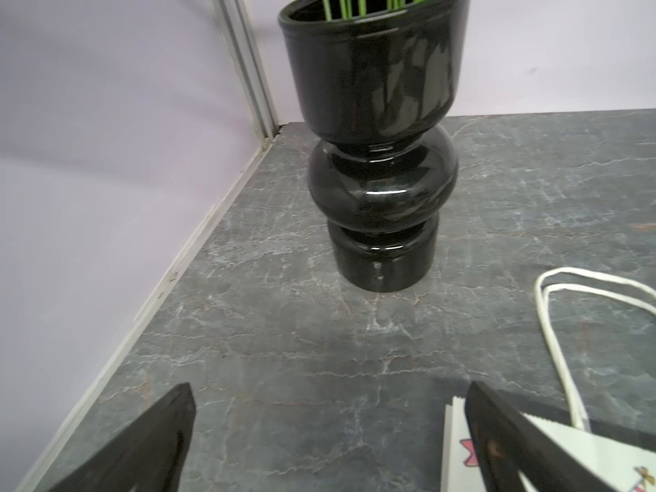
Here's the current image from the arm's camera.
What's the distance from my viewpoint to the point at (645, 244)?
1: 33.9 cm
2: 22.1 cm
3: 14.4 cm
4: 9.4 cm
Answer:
2
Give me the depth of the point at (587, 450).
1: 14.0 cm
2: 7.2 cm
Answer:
1
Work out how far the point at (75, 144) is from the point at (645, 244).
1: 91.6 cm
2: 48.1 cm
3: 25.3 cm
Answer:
2
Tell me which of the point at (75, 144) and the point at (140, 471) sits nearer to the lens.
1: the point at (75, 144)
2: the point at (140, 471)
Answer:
2
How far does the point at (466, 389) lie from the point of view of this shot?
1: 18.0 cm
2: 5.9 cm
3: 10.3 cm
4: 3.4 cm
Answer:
1
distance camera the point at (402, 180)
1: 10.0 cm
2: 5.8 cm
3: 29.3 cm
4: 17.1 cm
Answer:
4
